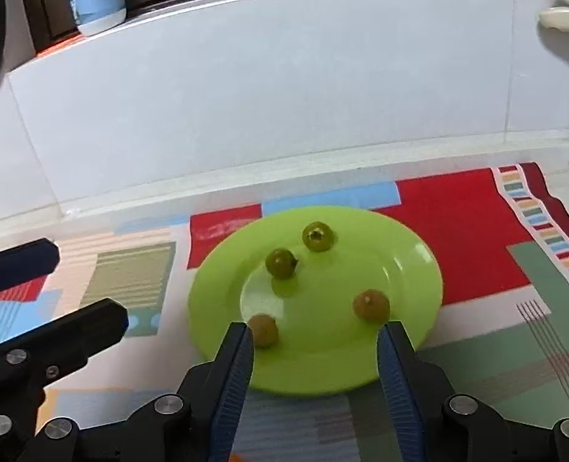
Depth-wise, which is further back, pixel (192, 70) or the lime green plate at (320, 345)? Answer in JSON. -> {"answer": "pixel (192, 70)"}
what depth is pixel (161, 356) at
Report lengths in inches. Answer in JSON. -> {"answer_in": 12.2}
I want to know how far pixel (51, 266) is from the camera. Report lengths in inches. Answer in JSON. -> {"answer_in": 6.7}
Pixel (117, 89) and the lime green plate at (320, 345): distance, in inches? Answer in JSON. -> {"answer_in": 13.1}
